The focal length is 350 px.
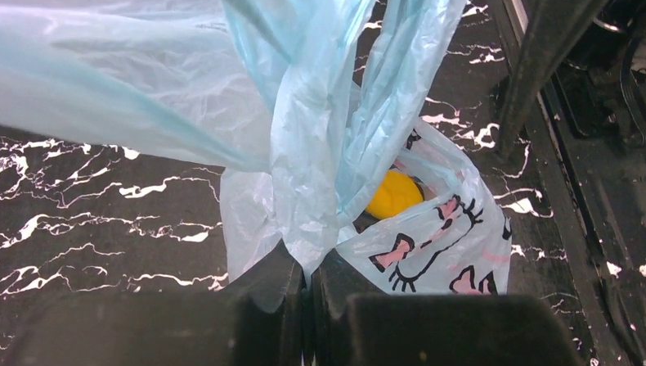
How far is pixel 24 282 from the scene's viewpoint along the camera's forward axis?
0.34 meters

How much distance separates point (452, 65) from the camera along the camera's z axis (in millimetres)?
392

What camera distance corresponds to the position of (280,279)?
0.284ft

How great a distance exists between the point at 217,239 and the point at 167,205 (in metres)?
0.07

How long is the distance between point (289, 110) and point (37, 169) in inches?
16.67

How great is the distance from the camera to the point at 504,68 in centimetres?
38.6

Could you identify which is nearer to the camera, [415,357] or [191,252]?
[415,357]

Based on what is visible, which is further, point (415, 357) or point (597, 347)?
point (597, 347)

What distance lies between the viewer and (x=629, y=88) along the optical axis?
0.35 m

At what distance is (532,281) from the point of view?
310mm

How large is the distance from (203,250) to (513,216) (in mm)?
297

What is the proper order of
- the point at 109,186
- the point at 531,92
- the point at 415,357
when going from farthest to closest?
the point at 109,186, the point at 531,92, the point at 415,357

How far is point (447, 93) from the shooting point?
380mm

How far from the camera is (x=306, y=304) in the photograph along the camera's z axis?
90mm

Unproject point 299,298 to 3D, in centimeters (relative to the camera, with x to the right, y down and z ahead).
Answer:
(-0.6, 2.8, 8.4)

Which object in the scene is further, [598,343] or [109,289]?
[109,289]

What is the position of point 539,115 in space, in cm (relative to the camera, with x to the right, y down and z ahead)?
(22.0, -6.9, 36.6)

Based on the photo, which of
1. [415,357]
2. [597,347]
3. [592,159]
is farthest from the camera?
[592,159]

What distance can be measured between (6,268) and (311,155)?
418mm

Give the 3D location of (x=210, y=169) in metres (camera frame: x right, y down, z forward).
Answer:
(-0.119, -0.015, 0.372)

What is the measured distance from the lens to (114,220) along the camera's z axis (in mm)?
359

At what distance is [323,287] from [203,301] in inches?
2.01

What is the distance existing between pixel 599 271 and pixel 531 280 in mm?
59
